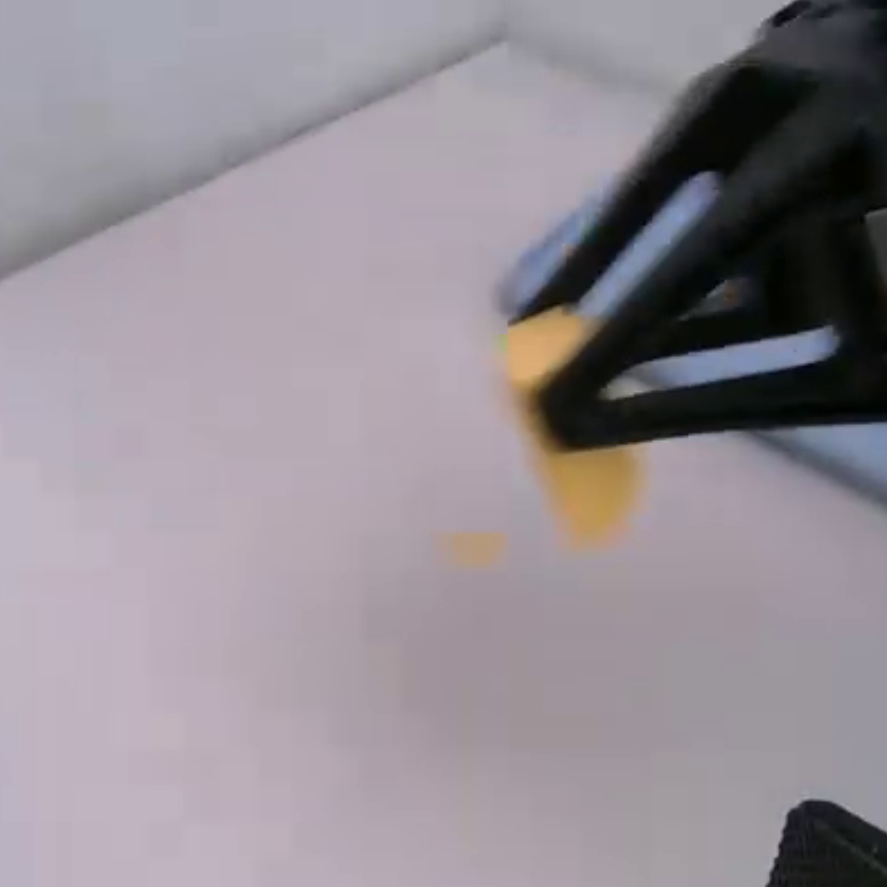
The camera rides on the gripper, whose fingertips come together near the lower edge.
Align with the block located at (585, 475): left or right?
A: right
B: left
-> A: right
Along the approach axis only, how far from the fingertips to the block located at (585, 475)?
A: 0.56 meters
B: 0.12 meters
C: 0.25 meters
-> B: 0.12 meters
